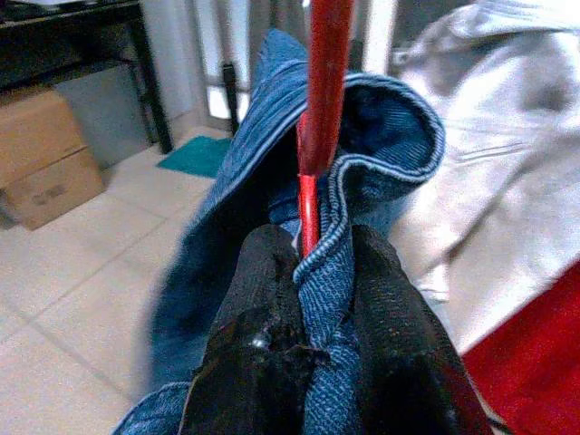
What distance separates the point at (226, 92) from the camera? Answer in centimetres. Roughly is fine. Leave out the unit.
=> 63
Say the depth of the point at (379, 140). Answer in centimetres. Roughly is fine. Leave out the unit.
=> 10
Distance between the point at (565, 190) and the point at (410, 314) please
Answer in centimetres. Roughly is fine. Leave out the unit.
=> 34
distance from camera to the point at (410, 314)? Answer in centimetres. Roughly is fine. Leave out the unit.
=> 6
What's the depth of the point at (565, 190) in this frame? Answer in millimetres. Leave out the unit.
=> 315
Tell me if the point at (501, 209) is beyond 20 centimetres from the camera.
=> yes
